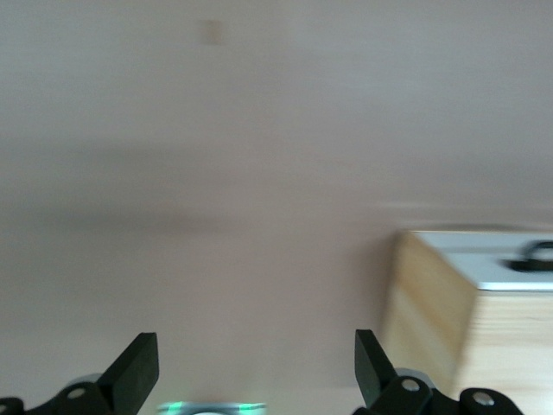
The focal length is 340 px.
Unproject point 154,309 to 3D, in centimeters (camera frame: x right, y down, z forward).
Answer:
(-20.9, 16.4, 55.8)

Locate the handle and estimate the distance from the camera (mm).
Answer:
(532, 252), 421 mm

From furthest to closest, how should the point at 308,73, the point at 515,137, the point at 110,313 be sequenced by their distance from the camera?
the point at 110,313 → the point at 515,137 → the point at 308,73

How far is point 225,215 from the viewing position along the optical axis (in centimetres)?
51.6

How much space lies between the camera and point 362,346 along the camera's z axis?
0.133 metres

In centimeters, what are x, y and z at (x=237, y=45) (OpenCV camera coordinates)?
(-5.6, -22.0, 44.3)

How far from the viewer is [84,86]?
0.445 metres

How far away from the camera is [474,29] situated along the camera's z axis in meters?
0.457

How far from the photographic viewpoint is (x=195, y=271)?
1.779 feet

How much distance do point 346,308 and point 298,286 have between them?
3.87 inches

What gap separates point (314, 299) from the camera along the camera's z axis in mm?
575

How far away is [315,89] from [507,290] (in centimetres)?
34.0

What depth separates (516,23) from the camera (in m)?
0.459

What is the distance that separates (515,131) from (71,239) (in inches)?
27.58

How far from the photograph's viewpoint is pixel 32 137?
1.511 feet

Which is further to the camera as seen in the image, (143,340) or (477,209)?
(477,209)

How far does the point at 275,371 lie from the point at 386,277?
26.9 centimetres

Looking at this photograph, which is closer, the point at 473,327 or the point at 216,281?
the point at 473,327
